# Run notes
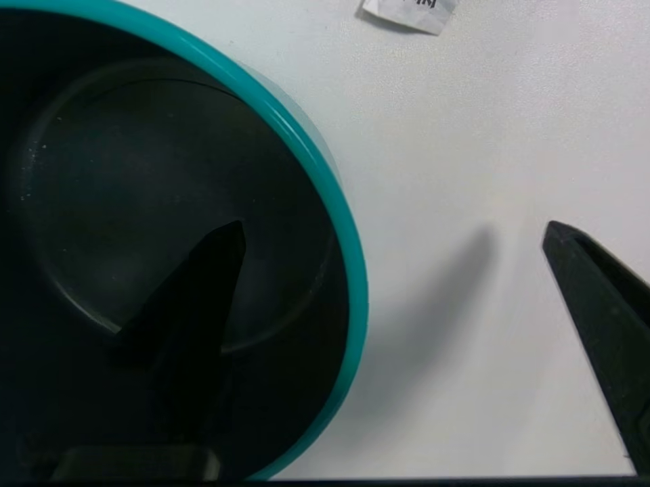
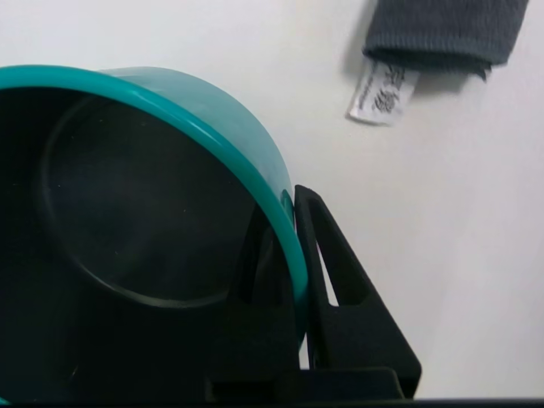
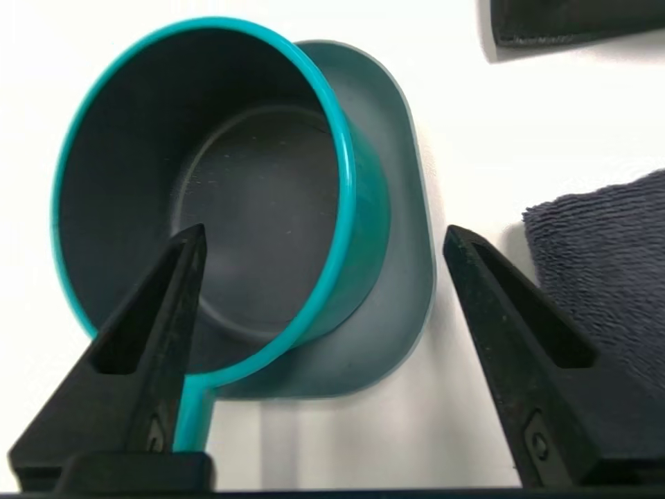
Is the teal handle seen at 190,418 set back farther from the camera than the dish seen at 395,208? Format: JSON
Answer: {"value": false}
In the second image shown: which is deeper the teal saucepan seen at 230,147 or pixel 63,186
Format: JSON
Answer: {"value": "pixel 63,186"}
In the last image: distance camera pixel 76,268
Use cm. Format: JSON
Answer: {"value_cm": 15.7}
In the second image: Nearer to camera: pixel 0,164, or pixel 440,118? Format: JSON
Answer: {"value": "pixel 0,164"}
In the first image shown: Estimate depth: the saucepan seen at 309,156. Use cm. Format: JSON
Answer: {"value_cm": 8.8}
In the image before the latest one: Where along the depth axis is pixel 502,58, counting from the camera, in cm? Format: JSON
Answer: {"value_cm": 15.2}
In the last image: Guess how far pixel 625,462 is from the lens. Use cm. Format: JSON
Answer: {"value_cm": 6.7}
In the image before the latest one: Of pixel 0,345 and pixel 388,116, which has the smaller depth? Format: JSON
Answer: {"value": "pixel 0,345"}
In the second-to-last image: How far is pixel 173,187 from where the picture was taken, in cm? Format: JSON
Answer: {"value_cm": 11.3}
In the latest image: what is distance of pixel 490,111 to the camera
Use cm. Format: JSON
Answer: {"value_cm": 17.3}
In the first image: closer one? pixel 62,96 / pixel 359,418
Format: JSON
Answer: {"value": "pixel 62,96"}
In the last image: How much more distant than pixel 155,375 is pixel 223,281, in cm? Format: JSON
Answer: {"value_cm": 11.7}
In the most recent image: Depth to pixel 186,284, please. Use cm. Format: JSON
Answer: {"value_cm": 10.6}
